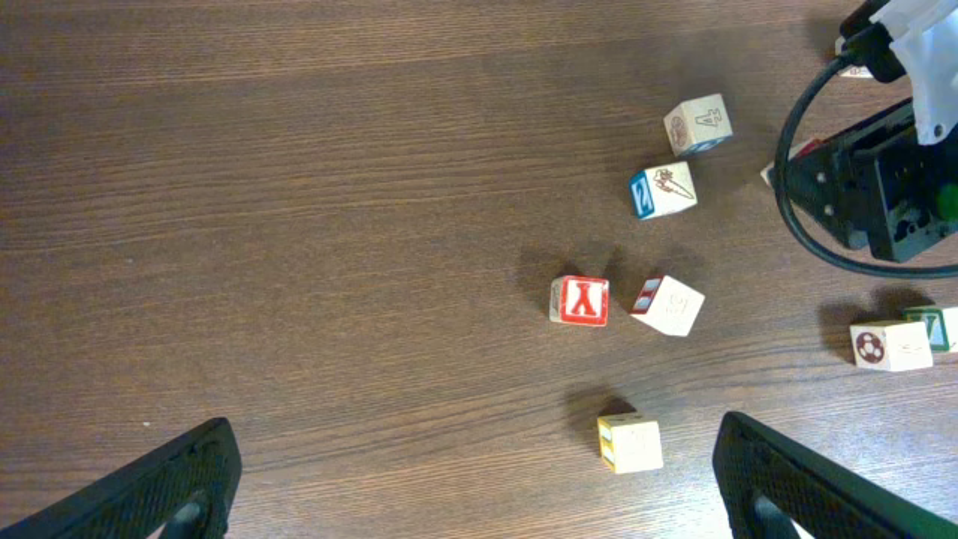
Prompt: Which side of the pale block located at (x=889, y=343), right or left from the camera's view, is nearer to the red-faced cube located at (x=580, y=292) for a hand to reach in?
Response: Left

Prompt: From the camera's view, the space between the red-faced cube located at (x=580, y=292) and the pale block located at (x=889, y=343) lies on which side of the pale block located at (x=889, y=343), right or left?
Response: Left

